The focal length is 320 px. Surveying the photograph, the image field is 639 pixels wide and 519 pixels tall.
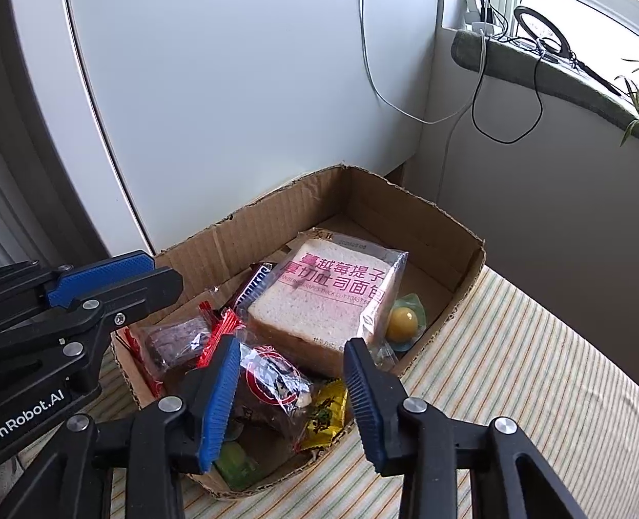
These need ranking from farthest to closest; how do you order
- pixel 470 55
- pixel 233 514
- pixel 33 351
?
1. pixel 470 55
2. pixel 233 514
3. pixel 33 351

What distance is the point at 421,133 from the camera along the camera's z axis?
2.148 ft

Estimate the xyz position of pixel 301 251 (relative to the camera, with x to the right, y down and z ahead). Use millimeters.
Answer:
(-14, -6, 243)

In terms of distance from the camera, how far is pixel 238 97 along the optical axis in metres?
0.276

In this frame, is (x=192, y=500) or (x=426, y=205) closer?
(x=192, y=500)

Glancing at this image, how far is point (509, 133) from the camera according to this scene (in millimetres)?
510

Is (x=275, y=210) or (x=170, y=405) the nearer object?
(x=170, y=405)

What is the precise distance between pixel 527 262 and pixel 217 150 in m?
0.677

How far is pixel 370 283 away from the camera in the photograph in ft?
0.705

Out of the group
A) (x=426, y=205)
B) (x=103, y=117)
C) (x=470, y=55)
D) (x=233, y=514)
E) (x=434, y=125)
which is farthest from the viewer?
(x=434, y=125)

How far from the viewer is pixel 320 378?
0.624 feet

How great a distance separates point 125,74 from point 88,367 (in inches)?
8.65

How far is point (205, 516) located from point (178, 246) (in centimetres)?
19.8

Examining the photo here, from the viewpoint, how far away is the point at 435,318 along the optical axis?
25.6 cm

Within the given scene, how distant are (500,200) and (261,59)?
0.561m

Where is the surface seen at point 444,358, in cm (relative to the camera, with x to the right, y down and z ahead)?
(10.2, 7.9, 23.3)

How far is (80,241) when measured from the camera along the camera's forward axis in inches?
12.71

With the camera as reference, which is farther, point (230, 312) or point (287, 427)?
point (230, 312)

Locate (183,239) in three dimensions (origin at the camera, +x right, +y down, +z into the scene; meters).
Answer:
(-0.146, -0.023, 0.317)

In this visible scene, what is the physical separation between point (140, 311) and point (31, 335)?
0.048 meters

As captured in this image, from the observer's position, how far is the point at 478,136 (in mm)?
559

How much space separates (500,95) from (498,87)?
0.015 m

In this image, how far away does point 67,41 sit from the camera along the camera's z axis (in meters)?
0.121
